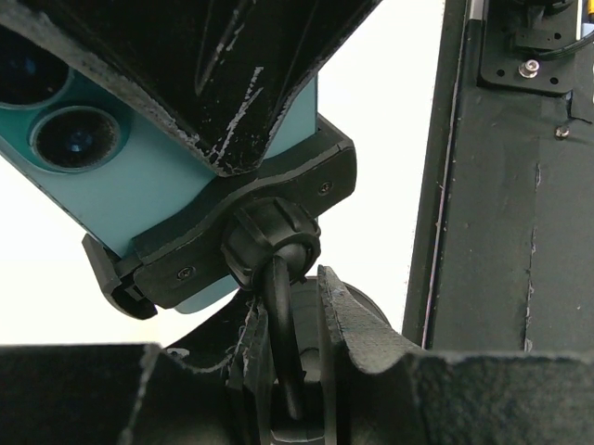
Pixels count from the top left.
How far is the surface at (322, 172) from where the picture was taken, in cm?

12.5

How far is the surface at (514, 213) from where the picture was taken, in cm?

28.3

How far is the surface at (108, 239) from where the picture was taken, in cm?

11.0

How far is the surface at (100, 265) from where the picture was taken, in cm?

11.6

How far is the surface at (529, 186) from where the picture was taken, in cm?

28.6

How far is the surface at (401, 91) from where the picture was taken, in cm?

31.3

